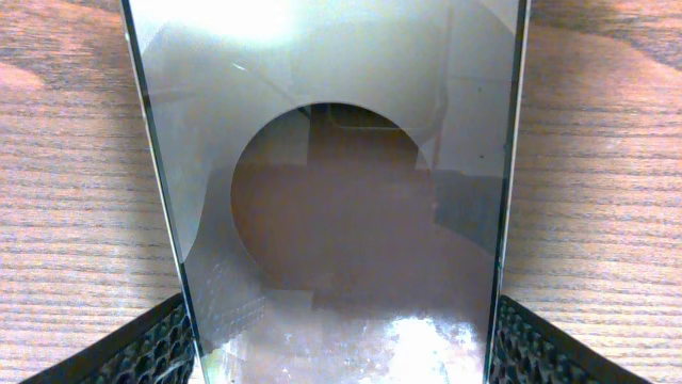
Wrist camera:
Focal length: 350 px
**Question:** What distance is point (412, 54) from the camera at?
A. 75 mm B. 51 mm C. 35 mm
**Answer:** A

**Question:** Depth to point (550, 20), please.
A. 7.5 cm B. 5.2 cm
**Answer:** A

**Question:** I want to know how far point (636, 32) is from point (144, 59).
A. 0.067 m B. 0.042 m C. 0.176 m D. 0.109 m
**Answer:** D

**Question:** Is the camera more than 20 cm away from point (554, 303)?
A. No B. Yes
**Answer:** A

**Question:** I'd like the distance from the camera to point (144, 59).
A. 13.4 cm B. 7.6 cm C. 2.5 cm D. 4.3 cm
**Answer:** B

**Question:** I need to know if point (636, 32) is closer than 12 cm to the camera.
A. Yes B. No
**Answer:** A

